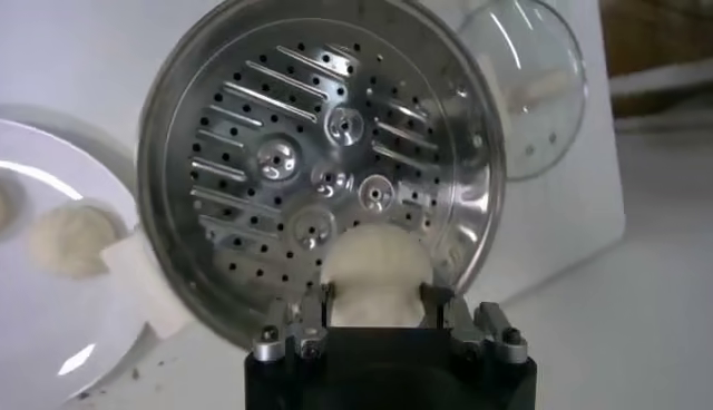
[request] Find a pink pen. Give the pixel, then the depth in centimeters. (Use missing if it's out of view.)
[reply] missing
[request] Is distance camera to the perforated tray @ (x=316, y=167) smaller than 10 centimeters? (Y/N)
(Use missing if it's out of view.)
[reply] N
[request] Tell me the distance between the camera and point (x=567, y=225). (Unit: centimeters)
[reply] It's about 66.4 centimeters away.
[request] depth from camera for the baozi @ (x=377, y=279)
(Unit: centimeters)
(Use missing if it's out of view.)
[reply] Close to 22.8 centimeters.
